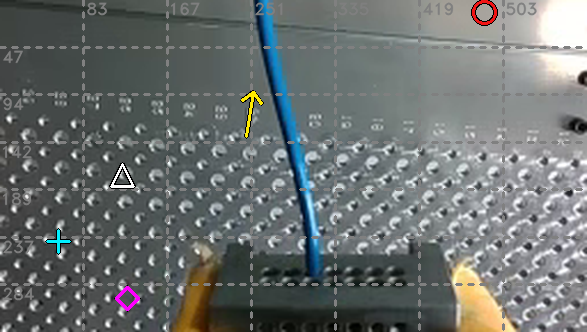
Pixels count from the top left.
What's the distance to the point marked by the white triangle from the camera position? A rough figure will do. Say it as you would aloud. Forty-six centimetres
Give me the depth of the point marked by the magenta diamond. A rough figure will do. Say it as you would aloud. Forty-eight centimetres
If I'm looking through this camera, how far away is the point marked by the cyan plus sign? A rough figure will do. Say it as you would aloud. Forty-seven centimetres
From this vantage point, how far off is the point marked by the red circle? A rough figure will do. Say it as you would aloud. Forty-two centimetres
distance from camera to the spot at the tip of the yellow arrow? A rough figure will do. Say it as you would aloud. Forty-four centimetres
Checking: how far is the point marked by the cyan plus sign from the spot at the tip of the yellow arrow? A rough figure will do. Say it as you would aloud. Seventeen centimetres
